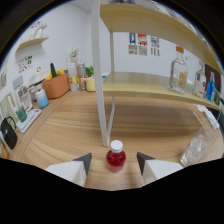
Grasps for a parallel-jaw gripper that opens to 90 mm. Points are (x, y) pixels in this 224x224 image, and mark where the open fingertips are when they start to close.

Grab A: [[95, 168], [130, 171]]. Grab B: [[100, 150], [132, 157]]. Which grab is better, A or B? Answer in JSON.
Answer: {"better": "B", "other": "misses"}

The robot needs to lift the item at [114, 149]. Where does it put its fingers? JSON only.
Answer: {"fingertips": [[108, 153], [124, 155]]}

